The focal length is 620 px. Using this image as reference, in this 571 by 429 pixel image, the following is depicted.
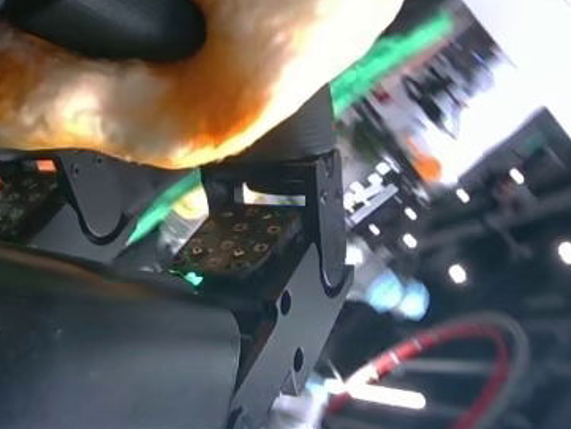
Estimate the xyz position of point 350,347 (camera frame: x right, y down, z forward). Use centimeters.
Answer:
(60.9, 126.3, 609.6)

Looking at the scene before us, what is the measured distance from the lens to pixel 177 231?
109.4 cm

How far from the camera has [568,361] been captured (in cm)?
435.9

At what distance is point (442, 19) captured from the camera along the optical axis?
1187mm

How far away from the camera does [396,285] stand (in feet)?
4.258

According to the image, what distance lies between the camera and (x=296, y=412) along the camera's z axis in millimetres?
1794

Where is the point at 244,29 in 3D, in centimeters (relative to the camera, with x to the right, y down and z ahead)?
(-0.6, -2.8, 9.1)

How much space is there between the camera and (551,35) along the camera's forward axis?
259.2 centimetres

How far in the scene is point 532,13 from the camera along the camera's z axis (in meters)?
2.587

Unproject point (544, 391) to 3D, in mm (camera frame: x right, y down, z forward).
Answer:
(1701, 1158, 4283)

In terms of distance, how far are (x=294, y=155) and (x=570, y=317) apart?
5.070 m

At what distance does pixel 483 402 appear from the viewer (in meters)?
4.602

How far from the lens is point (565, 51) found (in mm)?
2593
